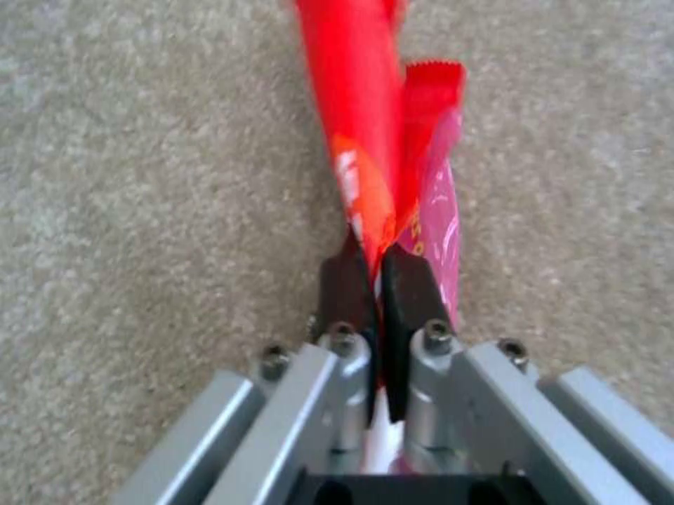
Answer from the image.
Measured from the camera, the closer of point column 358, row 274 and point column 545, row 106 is point column 358, row 274.
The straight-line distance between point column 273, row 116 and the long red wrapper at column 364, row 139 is 0.085 m.
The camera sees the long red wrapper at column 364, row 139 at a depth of 0.119 m.
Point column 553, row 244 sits 0.178 m from the camera.
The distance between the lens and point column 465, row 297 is 0.167 m.
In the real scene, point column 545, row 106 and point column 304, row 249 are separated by 0.158 m, point to point.
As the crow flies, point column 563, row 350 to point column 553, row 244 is 0.042 m.
